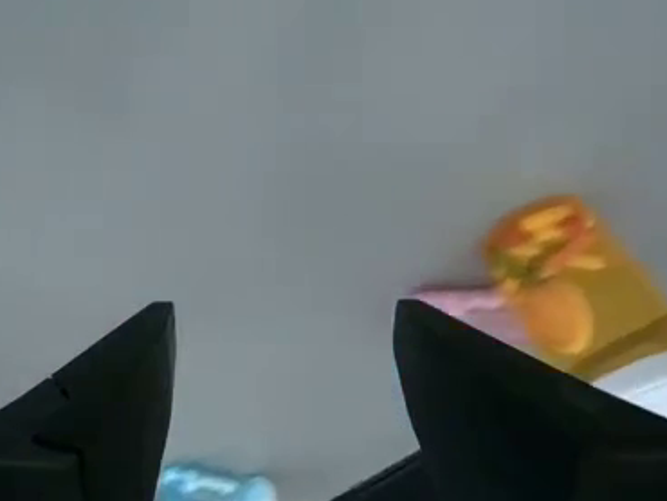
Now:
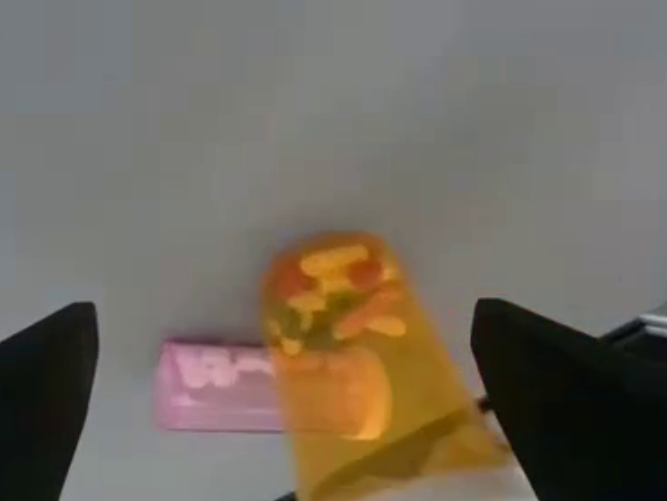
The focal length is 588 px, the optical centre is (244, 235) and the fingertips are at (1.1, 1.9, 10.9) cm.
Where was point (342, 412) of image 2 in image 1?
[546, 334]
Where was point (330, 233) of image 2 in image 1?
[544, 199]
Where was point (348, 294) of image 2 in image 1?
[557, 241]
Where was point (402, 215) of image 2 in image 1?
[600, 181]
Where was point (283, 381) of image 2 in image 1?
[502, 312]
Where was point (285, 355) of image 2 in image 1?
[505, 292]
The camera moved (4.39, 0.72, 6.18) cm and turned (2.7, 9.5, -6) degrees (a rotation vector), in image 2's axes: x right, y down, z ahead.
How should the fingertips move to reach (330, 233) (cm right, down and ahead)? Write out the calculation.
In image 1: (544, 199)
Lens distortion: small
Without the rotation = (544, 199) rotated by (-2.7, -9.5, 6) degrees = (430, 253)
Parallax in x = 430 - 330 = 100 px
Pixels from centre = 430 - 244 = 186 px
Depth = (focal length * move right - pixels from centre * move ahead) / parallax = (588 * 4.39 - 186 * 6.18) / 100 = (2581.32 - 1149.48) / 100 = 1431.84 / 100 = 14.3 cm
Right of the camera = (x - centre x) * depth / focal length = (330 - 244) * 14.3 / 588 = 2.1 cm
Down from the camera = (y - centre y) * depth / focal length = (233 - 235) * 14.3 / 588 = 0.0 cm
Offset = (right, down, depth) - fingertips = (2.1, 0.0, 14.3) - (1.1, 1.9, 10.9) = (1.0, -1.9, 3.4) cm
Between the fingers? no
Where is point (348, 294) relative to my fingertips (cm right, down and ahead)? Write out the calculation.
In image 1: (557, 241)
Lens distortion: small
Without the rotation = (557, 241) rotated by (-2.7, -9.5, 6) degrees = (438, 293)
Parallax in x = 438 - 348 = 90 px
Pixels from centre = 438 - 244 = 194 px
Depth = (focal length * move right - pixels from centre * move ahead) / parallax = (588 * 4.39 - 194 * 6.18) / 90 = (2581.32 - 1198.92) / 90 = 1382.4 / 90 = 15.4 cm
Right of the camera = (x - centre x) * depth / focal length = (348 - 244) * 15.4 / 588 = 2.7 cm
Down from the camera = (y - centre y) * depth / focal length = (294 - 235) * 15.4 / 588 = 1.5 cm
Offset = (right, down, depth) - fingertips = (2.7, 1.5, 15.4) - (1.1, 1.9, 10.9) = (1.6, -0.4, 4.5) cm
Between the fingers? no
